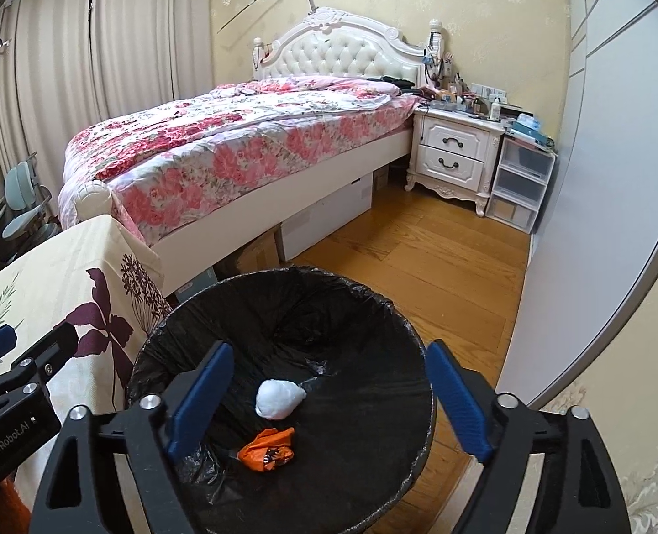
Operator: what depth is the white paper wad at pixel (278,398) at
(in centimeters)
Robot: About 27.1 cm
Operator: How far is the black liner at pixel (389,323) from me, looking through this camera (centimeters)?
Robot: About 26.1 cm
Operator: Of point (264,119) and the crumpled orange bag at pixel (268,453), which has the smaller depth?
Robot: The crumpled orange bag at pixel (268,453)
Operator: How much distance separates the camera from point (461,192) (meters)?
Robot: About 1.501 m
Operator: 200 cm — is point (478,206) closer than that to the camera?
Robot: Yes
